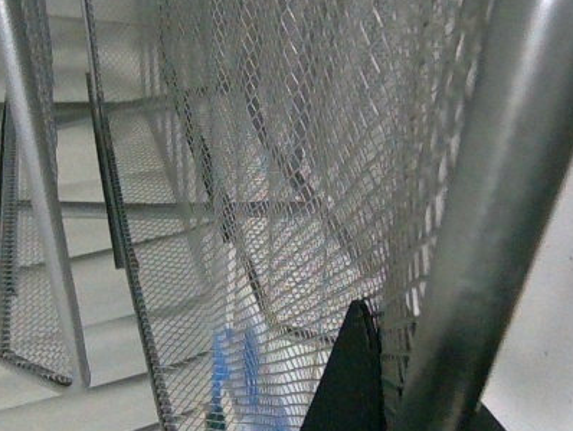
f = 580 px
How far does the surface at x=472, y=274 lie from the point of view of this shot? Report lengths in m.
0.070
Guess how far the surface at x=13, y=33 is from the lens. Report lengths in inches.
5.5
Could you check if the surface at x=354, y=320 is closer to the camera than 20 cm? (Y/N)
Y
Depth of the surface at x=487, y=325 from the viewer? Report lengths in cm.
7.1
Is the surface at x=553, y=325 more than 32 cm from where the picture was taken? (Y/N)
N
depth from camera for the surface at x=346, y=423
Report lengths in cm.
7.1
